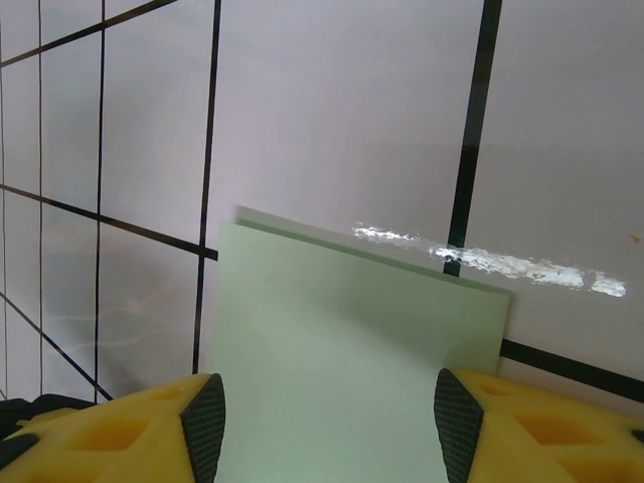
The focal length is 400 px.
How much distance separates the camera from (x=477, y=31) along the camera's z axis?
86 mm

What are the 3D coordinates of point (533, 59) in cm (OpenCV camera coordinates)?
(4.3, -3.8, 8.0)

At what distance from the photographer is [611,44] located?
0.236 ft

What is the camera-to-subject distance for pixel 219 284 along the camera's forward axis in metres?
0.151

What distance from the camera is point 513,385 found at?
0.079 m

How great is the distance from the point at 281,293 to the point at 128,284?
110 millimetres

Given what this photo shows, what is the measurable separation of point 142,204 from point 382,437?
146mm

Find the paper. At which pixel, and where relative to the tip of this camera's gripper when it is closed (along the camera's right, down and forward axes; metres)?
(342, 342), offset (0.004, -0.006, 0.022)

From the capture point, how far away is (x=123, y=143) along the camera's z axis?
0.640 feet

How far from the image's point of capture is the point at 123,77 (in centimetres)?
19.2

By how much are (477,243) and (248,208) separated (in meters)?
0.079

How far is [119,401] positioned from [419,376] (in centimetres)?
6.8

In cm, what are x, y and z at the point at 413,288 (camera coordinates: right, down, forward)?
(2.3, 1.1, 10.0)

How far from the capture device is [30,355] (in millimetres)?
317

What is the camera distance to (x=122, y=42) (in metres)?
0.191

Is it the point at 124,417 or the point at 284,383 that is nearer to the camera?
the point at 124,417

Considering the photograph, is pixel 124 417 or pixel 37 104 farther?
pixel 37 104

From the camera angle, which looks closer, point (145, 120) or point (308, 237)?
point (308, 237)
